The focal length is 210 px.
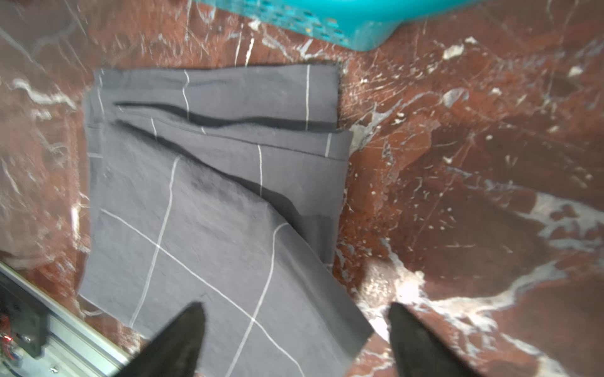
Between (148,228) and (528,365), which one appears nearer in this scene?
(528,365)

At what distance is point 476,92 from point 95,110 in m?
0.308

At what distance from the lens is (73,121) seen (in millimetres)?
219

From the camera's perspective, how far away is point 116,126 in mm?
181

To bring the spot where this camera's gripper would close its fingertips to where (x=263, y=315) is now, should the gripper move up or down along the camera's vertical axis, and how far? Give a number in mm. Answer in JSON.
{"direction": "down", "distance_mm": 30}

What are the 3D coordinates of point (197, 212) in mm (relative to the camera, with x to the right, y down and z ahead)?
(-70, 15, 152)

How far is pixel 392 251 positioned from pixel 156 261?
0.596 ft

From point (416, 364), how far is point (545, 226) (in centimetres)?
10.1

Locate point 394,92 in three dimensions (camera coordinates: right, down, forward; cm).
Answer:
(5.9, -5.4, 12.5)

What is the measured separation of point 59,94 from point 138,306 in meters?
0.222

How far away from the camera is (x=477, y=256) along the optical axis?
0.396ft

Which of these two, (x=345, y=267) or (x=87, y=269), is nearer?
(x=345, y=267)

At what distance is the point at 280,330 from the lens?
14.1cm

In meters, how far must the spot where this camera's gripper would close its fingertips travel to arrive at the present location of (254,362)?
0.094

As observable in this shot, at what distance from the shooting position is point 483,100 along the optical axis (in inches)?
4.44

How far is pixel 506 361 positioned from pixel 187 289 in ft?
0.701

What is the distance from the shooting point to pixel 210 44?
0.524ft

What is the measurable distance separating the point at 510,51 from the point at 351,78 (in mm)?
78

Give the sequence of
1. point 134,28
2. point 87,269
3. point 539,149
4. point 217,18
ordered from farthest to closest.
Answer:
point 87,269 → point 134,28 → point 217,18 → point 539,149

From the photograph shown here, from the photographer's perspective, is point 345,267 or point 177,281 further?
point 177,281

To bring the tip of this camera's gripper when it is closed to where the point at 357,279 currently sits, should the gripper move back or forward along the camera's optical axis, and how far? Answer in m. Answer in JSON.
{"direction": "forward", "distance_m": 0.048}

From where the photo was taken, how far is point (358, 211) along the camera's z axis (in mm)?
138

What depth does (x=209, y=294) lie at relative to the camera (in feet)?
0.530

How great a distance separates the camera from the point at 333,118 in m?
0.136

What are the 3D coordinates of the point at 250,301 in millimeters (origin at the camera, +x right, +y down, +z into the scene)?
(-31, 74, 149)

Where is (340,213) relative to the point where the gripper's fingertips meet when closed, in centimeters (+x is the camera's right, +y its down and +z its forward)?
(2.9, -3.6, 4.5)

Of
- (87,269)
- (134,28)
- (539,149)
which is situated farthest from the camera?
(87,269)
